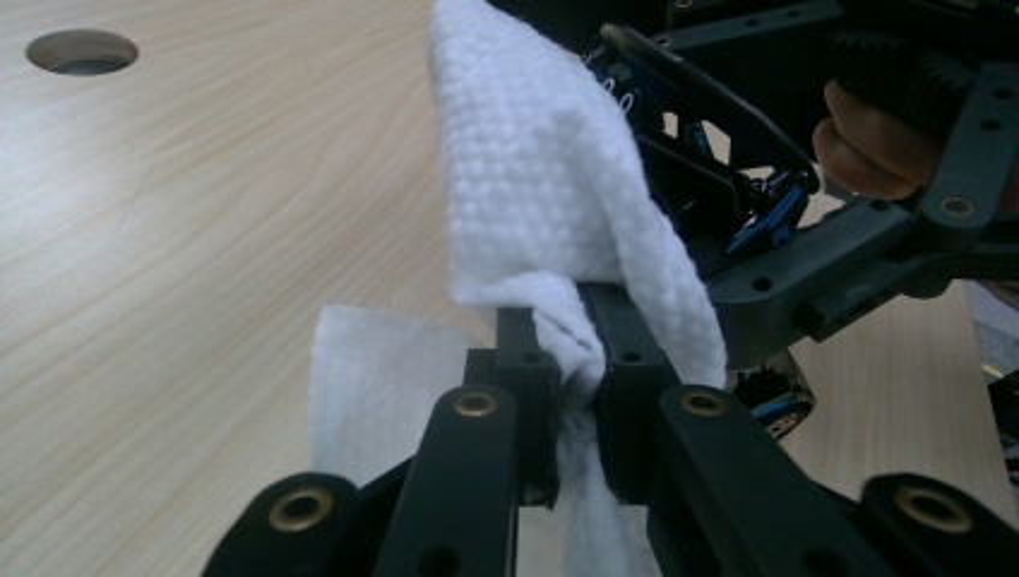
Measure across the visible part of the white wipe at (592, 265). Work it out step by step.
Physical span ≈ 3.6 cm
Edge pixels: (495, 306), (673, 233)
Span in pixels = √((673 - 495)² + (306 - 233)²) = 192 px
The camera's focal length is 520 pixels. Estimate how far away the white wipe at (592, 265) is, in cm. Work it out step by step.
Depth = focal length · physical span / span in pixels = 520 · 3.6 / 192 = 9.8 cm
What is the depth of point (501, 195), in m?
0.101
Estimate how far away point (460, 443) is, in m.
0.064
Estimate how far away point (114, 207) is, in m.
0.225
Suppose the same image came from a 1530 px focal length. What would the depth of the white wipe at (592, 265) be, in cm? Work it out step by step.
Depth = focal length · physical span / span in pixels = 1530 · 3.6 / 192 = 28.7 cm
